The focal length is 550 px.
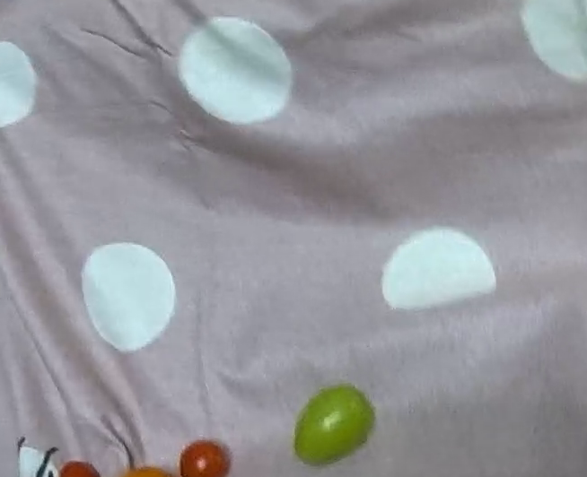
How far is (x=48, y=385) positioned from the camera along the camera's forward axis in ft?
1.10

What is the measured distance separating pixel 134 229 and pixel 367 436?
203 mm

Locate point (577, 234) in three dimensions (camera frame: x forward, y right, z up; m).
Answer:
(0.312, 0.172, 0.011)

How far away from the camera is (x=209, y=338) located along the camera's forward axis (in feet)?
1.09

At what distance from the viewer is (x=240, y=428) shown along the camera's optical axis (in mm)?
305

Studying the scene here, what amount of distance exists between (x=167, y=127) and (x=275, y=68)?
0.08 m

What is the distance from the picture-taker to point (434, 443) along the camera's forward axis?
0.25 meters

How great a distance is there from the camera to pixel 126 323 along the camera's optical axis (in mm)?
342

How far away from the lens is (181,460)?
0.29m

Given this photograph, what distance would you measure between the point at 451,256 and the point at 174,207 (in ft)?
0.60

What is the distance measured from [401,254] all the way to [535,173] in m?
0.10

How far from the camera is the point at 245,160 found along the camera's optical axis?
34.6 cm

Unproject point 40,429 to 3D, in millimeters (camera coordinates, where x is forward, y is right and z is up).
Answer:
(318, -167, -112)

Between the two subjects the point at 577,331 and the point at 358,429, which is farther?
the point at 358,429

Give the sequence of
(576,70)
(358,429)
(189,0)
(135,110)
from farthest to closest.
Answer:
(135,110) > (189,0) > (576,70) > (358,429)

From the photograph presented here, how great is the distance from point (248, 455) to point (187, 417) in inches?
1.85

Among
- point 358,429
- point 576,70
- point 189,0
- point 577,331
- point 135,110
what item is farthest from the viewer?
point 135,110

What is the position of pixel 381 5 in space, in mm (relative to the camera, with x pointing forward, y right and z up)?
(293, 44, 135)

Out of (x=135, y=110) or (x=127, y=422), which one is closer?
(x=127, y=422)

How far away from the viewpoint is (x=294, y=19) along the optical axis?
306 millimetres

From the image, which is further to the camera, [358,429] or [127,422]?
[127,422]

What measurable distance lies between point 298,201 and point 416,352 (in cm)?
12.6

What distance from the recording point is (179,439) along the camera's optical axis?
12.35 inches
